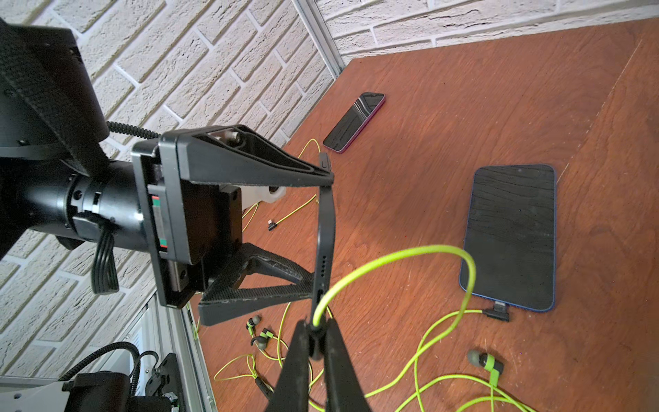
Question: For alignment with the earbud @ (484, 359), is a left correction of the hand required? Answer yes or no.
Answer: no

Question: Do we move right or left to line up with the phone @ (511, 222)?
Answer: right

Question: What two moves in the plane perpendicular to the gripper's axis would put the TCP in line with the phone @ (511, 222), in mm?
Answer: 198 mm right / 36 mm down

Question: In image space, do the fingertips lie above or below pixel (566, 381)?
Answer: above

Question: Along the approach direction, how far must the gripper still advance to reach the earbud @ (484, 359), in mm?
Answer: 58 mm

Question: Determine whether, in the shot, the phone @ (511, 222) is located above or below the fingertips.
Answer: above

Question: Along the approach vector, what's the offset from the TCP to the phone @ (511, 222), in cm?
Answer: 14.4 cm

